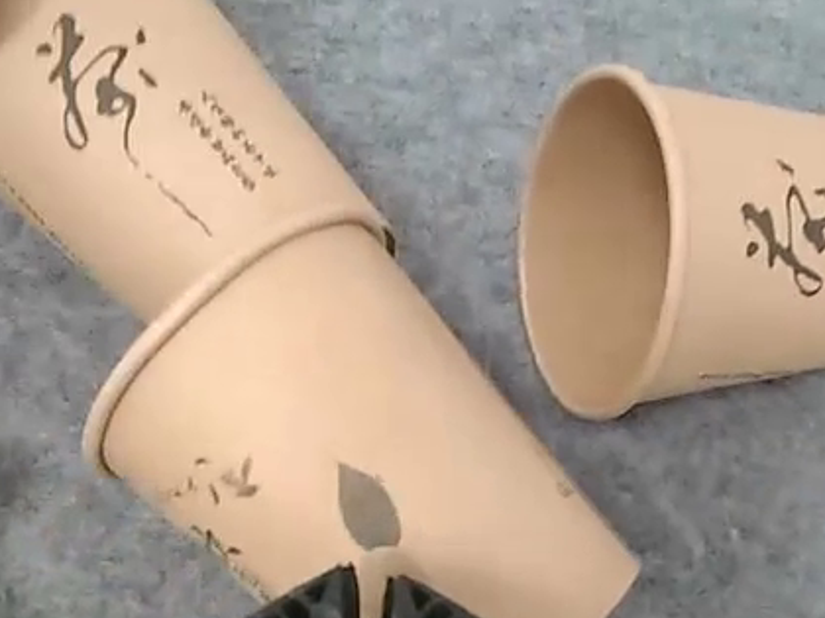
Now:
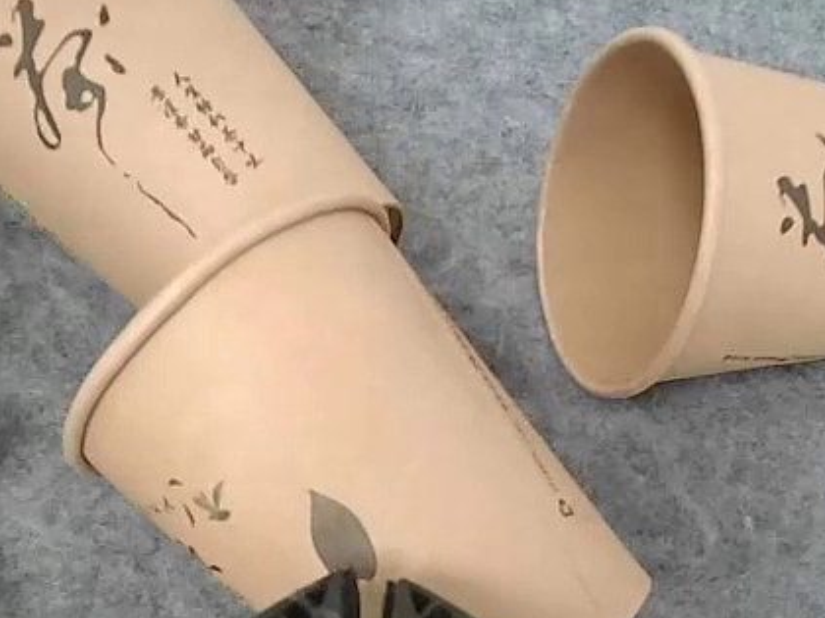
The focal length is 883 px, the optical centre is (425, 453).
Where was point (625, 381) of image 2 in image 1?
[609, 402]
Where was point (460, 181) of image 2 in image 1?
[443, 213]
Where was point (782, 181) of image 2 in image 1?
[746, 207]
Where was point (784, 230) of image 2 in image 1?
[750, 254]
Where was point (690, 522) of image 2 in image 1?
[677, 537]
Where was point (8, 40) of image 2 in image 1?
moved
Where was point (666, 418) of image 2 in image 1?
[651, 437]
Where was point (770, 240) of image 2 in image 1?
[738, 263]
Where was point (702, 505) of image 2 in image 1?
[689, 518]
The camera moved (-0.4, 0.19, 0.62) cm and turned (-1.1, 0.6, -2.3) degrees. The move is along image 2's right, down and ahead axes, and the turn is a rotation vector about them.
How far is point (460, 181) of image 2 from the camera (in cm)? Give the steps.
Match in image 1: (443, 213)
Lens distortion: small
Corrected for the turn = (443, 213) rotated by (1.1, -0.6, 2.3) degrees = (444, 195)
Disparity in x = 444 − 460 = -16 px
Pixels from centre = 444 − 425 = 19 px
Depth = (focal length × move right − pixels from centre × move ahead) / disparity = (883 × (-0.4) − 19 × 0.62) / (-16) = (-353.2 − 11.78) / (-16) = -364.98 / (-16) = 22.8 cm
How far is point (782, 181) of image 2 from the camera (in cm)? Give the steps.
Match in image 1: (746, 207)
Lens distortion: small
Corrected for the turn = (746, 207) rotated by (1.1, -0.6, 2.3) degrees = (747, 203)
Disparity in x = 747 − 782 = -35 px
Pixels from centre = 747 − 425 = 322 px
Depth = (focal length × move right − pixels from centre × move ahead) / disparity = (883 × (-0.4) − 322 × 0.62) / (-35) = (-353.2 − 199.64) / (-35) = -552.84 / (-35) = 15.8 cm
